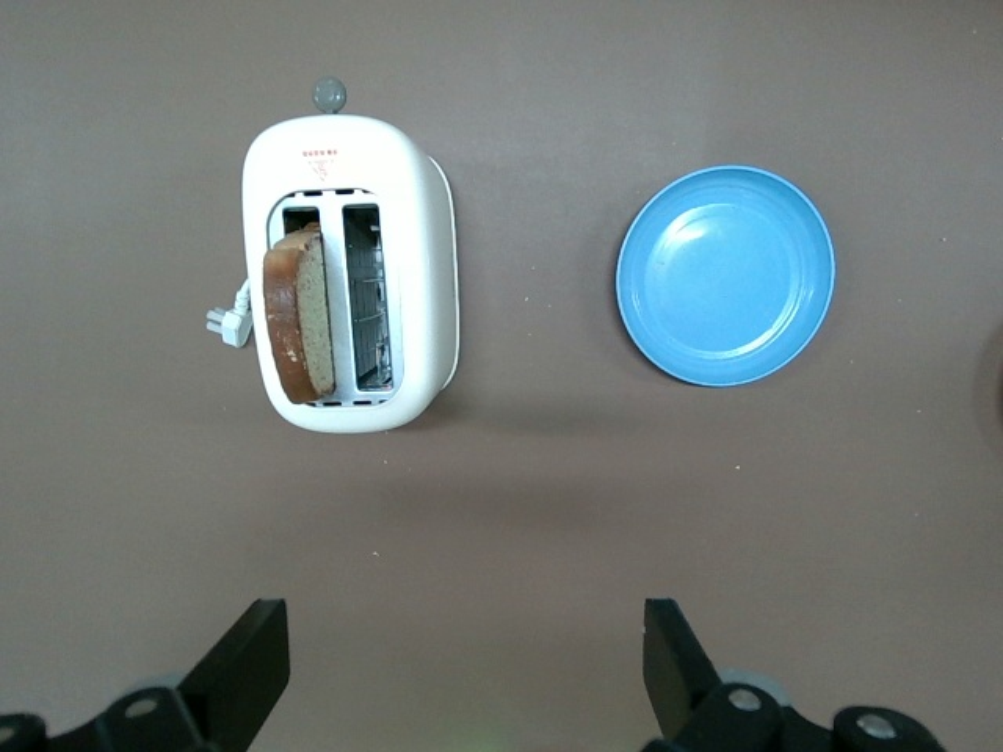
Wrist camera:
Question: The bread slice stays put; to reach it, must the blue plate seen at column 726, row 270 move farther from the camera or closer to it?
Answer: closer

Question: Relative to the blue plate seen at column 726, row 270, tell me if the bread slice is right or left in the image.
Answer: left

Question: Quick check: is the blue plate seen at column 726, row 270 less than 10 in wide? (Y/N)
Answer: Y

